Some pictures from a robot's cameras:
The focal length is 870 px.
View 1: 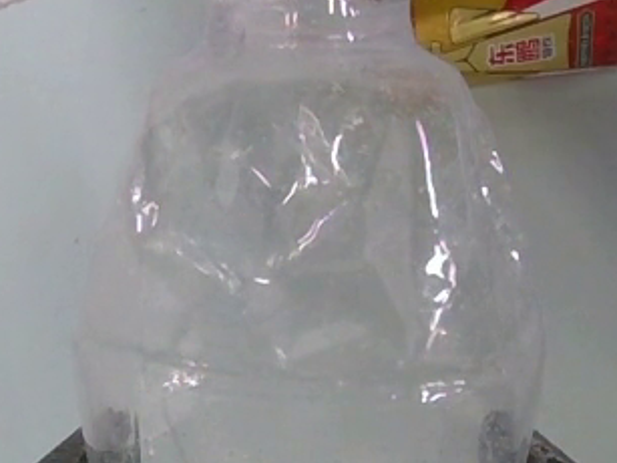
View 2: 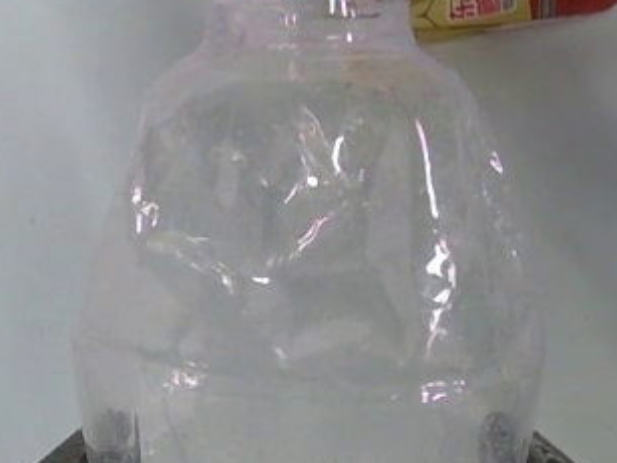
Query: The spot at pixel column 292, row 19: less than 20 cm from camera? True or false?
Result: True
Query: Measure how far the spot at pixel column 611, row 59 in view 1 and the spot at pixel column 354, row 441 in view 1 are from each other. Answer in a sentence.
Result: Taking depth into account, the spot at pixel column 611, row 59 in view 1 and the spot at pixel column 354, row 441 in view 1 are 41.6 cm apart.
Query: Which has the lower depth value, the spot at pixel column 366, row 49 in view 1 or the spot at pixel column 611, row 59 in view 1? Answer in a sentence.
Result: Of the two, the spot at pixel column 366, row 49 in view 1 and the spot at pixel column 611, row 59 in view 1, the one nearest the camera is the spot at pixel column 366, row 49 in view 1.
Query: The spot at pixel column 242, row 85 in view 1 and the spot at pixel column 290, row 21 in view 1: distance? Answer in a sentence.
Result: The real-world distance between the spot at pixel column 242, row 85 in view 1 and the spot at pixel column 290, row 21 in view 1 is approximately 0.9 cm.
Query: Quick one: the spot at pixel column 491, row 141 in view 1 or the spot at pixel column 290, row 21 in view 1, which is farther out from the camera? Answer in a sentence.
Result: Of the spot at pixel column 290, row 21 in view 1 and the spot at pixel column 491, row 141 in view 1, the one farther from the camera is the spot at pixel column 491, row 141 in view 1.
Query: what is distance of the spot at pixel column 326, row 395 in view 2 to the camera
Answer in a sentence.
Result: The camera is separated from the spot at pixel column 326, row 395 in view 2 by 9.0 cm.
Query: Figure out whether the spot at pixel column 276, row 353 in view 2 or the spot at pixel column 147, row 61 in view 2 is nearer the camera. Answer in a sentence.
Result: Looking at the spot at pixel column 147, row 61 in view 2 and the spot at pixel column 276, row 353 in view 2, what sits nearer the lens is the spot at pixel column 276, row 353 in view 2.
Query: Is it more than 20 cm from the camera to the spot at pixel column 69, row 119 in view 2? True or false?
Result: True
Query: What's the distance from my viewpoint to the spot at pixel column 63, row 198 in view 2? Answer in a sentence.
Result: The range from the camera to the spot at pixel column 63, row 198 in view 2 is 46.9 cm.
